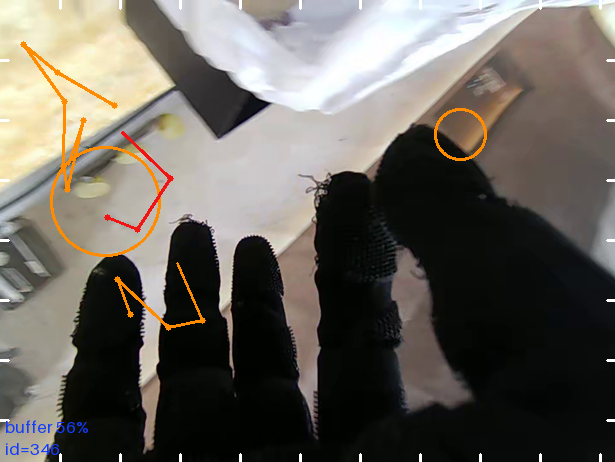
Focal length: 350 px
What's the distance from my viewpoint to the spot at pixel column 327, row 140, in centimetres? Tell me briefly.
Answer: It's roughly 64.2 cm from the lens.
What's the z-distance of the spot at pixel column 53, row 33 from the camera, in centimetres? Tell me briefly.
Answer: Close to 27.6 cm.
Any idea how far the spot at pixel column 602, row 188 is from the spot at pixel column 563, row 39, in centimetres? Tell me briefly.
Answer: Somewhere around 41.1 cm.
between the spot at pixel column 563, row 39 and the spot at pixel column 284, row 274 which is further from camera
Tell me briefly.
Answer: It's the spot at pixel column 563, row 39.
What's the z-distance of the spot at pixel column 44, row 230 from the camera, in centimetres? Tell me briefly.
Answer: 47.8 cm from the camera.
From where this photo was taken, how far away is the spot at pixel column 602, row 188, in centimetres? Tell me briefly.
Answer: It's roughly 87.7 cm from the lens.
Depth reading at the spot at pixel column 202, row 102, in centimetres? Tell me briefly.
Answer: 32.3 cm.
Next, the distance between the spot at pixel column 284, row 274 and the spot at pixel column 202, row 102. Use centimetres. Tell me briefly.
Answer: That's roughly 30.6 cm.
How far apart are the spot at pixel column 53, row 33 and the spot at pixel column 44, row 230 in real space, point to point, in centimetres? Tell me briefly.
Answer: Around 30.9 cm.
